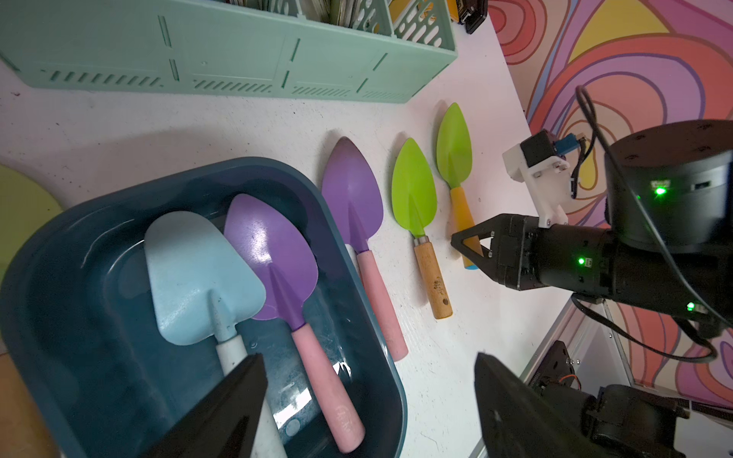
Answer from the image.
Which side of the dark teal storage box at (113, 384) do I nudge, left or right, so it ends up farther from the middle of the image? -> right
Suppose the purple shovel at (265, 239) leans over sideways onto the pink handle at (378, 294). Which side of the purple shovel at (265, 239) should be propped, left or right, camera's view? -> right
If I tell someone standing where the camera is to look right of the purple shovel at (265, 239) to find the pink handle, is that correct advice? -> yes
